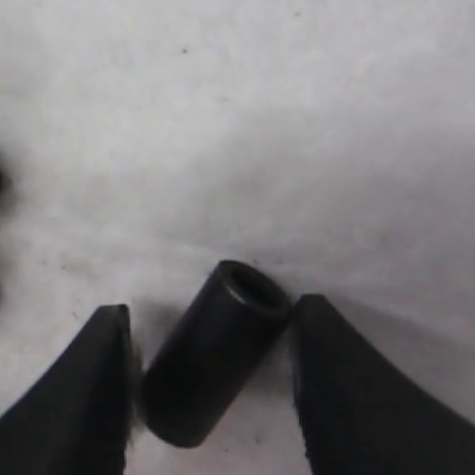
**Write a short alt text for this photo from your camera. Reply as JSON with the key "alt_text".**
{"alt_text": "A black hollow cylinder on a whitish surface, between two dark gripper fingers."}

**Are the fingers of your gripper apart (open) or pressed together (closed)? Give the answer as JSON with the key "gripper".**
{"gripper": "open"}

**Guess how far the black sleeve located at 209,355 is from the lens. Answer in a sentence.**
Relative to the camera, the black sleeve located at 209,355 sits at a depth of 10.7 centimetres.

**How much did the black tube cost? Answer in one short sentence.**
I can't tell the tube's price from a photo.

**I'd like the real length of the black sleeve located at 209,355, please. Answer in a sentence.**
Taking its longest dimension, the black sleeve located at 209,355 measures about 3.7 centimetres.

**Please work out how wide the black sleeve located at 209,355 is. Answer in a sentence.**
A gripper closing on the black sleeve located at 209,355 needs an opening of about 1.7 centimetres.

